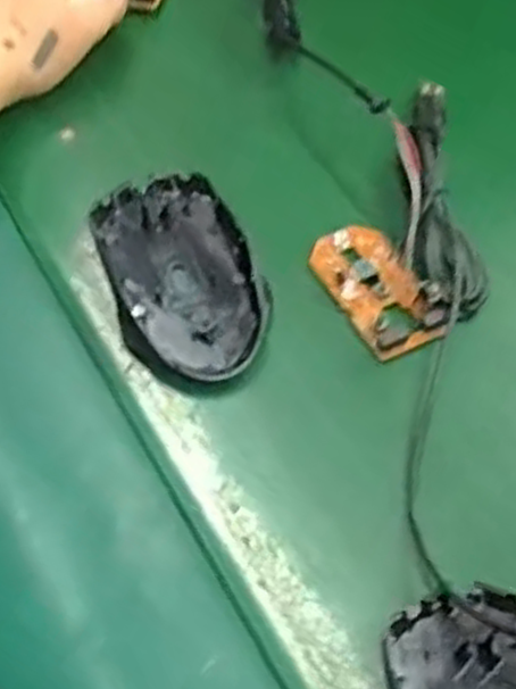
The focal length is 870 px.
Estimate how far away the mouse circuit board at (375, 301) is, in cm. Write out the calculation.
Edges: (328, 232), (419, 348)
Physical size ≈ 6.4 cm
Apparent size = √((419 - 328)² + (348 - 232)²) = 147 px
Distance = focal length · physical size / apparent size = 870 · 6.4 / 147 = 37.9 cm
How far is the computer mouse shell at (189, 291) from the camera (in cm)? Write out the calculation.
Edges: (153, 179), (219, 384)
Physical size ≈ 9.6 cm
Apparent size = √((219 - 153)² + (384 - 179)²) = 215 px
Distance = focal length · physical size / apparent size = 870 · 9.6 / 215 = 38.8 cm
